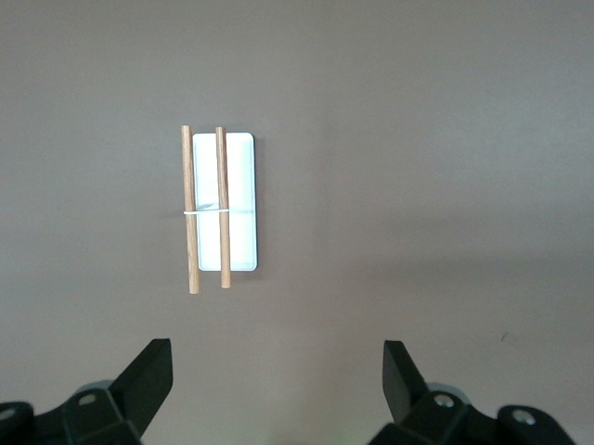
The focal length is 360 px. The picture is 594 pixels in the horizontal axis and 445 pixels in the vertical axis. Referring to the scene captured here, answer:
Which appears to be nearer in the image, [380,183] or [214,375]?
[380,183]

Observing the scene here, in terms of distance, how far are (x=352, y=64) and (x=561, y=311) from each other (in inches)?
22.28

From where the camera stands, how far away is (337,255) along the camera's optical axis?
2.098 ft

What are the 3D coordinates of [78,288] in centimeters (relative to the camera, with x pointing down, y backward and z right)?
(11.7, -67.1, -41.6)

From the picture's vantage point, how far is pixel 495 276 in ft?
2.069

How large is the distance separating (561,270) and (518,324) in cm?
11.9

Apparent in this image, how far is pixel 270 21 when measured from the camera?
0.593 meters

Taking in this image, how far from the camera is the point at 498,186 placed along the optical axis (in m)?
0.611

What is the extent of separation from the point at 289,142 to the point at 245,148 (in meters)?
0.075

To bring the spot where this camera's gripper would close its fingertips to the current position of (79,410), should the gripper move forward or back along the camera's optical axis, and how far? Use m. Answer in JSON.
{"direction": "back", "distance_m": 0.063}

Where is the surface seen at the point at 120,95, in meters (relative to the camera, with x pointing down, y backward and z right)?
(-0.227, -0.621, -0.312)

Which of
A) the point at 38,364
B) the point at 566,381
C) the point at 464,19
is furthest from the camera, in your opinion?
the point at 38,364

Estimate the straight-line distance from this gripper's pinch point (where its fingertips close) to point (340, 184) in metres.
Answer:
0.485

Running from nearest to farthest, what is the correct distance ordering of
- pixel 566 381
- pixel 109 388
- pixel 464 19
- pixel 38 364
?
pixel 109 388
pixel 464 19
pixel 566 381
pixel 38 364

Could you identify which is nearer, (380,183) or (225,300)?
(380,183)

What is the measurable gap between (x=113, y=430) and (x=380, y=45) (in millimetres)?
637

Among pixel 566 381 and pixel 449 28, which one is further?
pixel 566 381

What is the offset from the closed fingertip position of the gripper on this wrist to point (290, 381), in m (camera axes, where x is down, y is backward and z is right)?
(0.230, -0.511, -0.007)

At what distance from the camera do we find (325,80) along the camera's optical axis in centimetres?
60.1

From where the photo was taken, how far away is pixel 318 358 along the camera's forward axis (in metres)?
0.666

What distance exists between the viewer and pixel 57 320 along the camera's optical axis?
0.681m

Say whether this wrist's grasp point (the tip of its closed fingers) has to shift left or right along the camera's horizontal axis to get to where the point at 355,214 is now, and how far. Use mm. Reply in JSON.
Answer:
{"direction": "right", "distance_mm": 106}

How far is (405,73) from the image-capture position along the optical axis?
23.39 inches

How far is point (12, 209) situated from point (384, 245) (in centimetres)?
68.1

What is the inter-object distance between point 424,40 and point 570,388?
2.201 ft

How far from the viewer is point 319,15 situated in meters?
0.588

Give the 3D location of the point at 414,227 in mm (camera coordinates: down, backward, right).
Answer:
(2, -627, 200)
